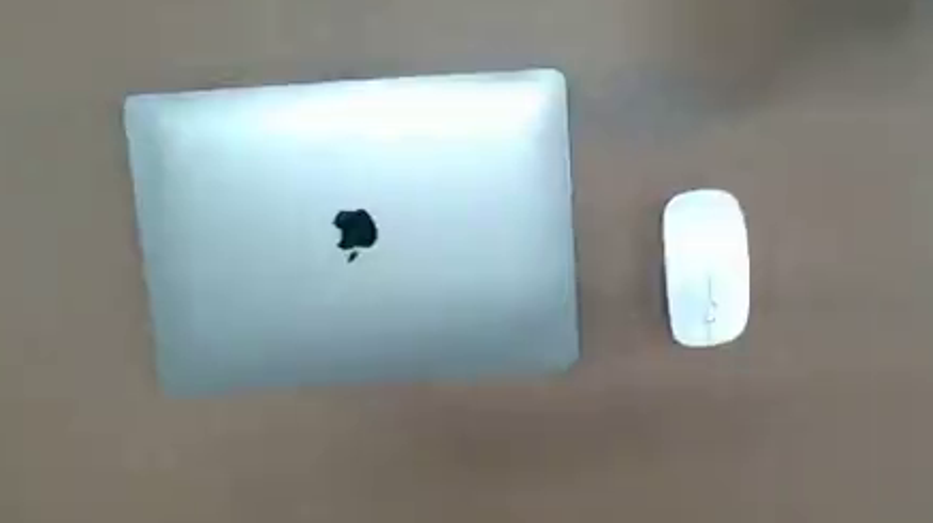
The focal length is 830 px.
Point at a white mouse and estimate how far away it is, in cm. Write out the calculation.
Pixel: (703, 220)
Opposite edges: (703, 190), (711, 344)
Apparent size = √((711 - 703)² + (344 - 190)²) = 154 px
Real size ≈ 11.0 cm
Distance = focal length × real size / apparent size = 830 × 11.0 / 154 = 59.3 cm
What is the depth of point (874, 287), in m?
0.60
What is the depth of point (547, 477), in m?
0.62
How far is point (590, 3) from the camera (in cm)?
56.5
